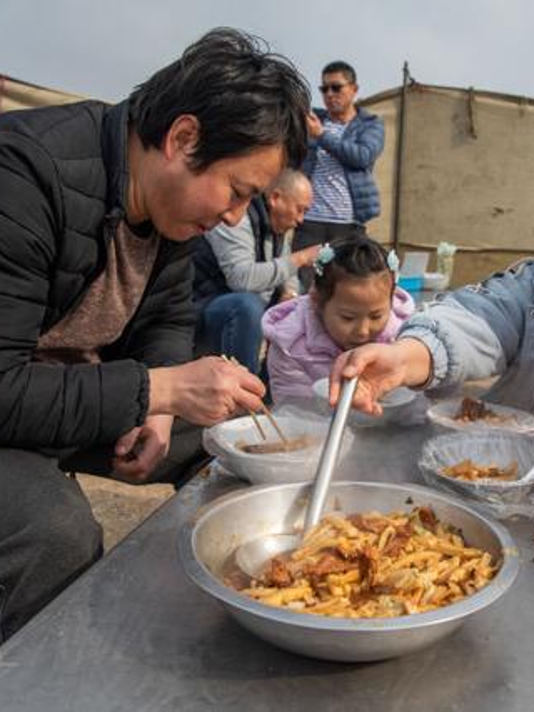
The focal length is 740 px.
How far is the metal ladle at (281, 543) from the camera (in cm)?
130.9
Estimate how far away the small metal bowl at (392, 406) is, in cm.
204.9
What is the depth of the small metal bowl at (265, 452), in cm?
161.9
